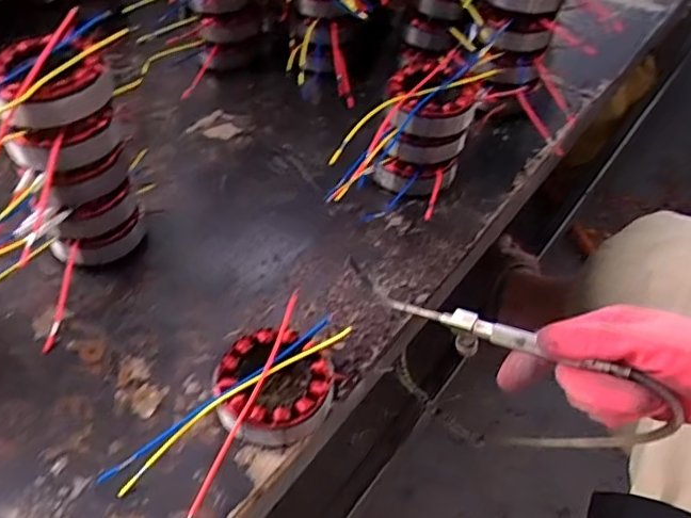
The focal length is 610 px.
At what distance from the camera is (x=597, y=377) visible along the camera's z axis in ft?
1.167

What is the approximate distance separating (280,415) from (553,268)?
3.177ft

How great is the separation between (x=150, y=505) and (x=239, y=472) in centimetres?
6.3

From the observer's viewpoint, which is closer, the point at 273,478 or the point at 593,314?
the point at 593,314

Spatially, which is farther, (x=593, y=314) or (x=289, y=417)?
(x=289, y=417)

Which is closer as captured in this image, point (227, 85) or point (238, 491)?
point (238, 491)

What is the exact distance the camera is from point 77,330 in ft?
1.671

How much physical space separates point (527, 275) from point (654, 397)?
0.618m

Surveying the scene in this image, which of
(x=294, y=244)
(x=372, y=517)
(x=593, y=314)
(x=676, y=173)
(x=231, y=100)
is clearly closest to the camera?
(x=593, y=314)

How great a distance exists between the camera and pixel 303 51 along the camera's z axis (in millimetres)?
740

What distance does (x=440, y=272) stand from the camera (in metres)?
0.571

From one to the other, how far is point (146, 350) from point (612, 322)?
1.154ft

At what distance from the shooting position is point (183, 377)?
1.586ft

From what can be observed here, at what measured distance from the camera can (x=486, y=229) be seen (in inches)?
24.08

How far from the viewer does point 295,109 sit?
0.740m

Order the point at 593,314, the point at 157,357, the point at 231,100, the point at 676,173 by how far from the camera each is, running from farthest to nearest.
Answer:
the point at 676,173
the point at 231,100
the point at 157,357
the point at 593,314

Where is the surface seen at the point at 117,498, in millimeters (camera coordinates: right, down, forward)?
(-158, 166, 413)

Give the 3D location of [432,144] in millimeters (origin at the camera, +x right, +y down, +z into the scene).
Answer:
(83, -110, 583)

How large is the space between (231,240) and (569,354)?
347 millimetres

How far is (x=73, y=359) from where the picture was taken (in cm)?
48.9

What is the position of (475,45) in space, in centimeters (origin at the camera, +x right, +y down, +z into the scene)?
(14.9, -24.7, 70.7)

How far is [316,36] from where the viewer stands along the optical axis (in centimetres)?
74.0

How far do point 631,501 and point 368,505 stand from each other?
1.649 ft
